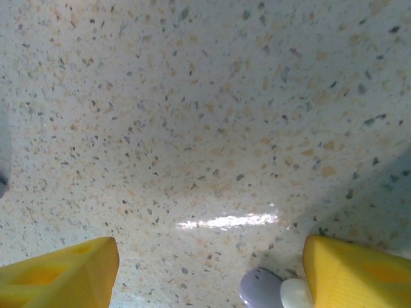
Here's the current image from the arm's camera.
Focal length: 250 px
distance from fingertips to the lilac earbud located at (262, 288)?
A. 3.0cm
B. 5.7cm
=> A
